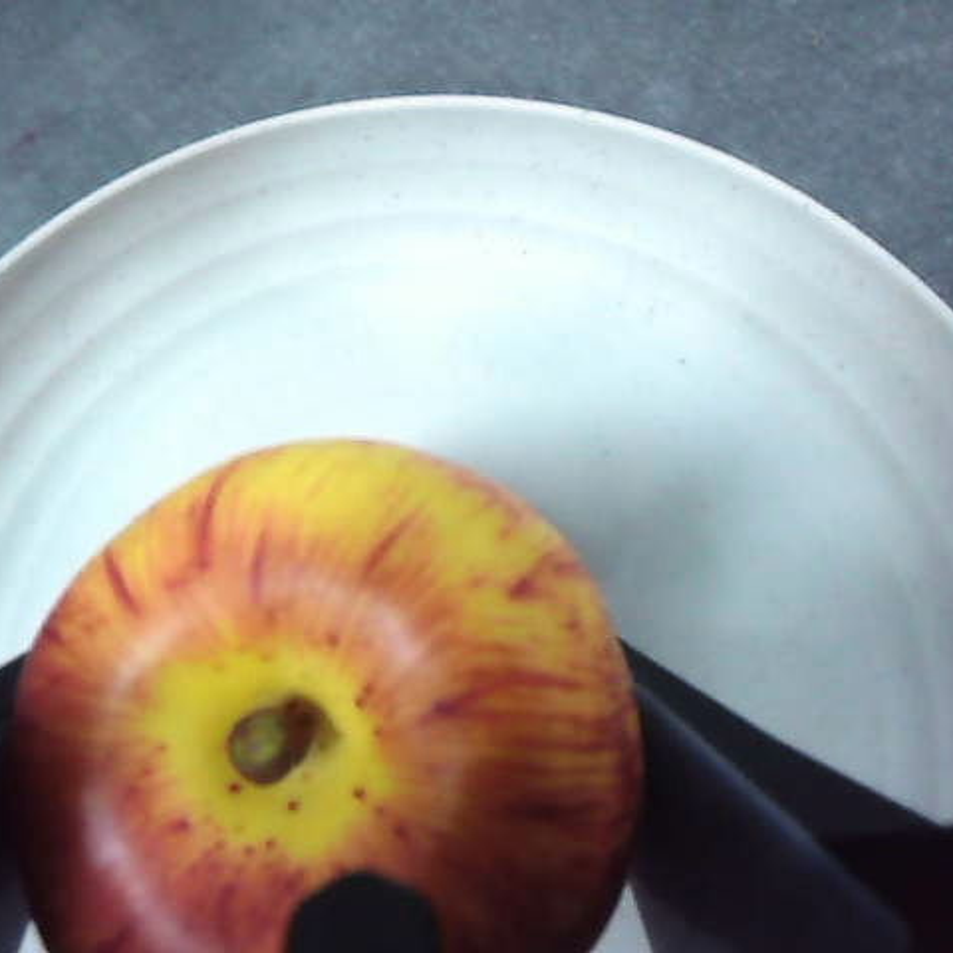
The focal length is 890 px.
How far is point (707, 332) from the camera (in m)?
0.159
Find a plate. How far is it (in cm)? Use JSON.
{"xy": [495, 298], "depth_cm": 16.9}
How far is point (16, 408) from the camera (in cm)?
15.9
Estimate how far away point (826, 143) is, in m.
0.178
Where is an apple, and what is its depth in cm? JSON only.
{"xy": [326, 695], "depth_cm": 8.3}
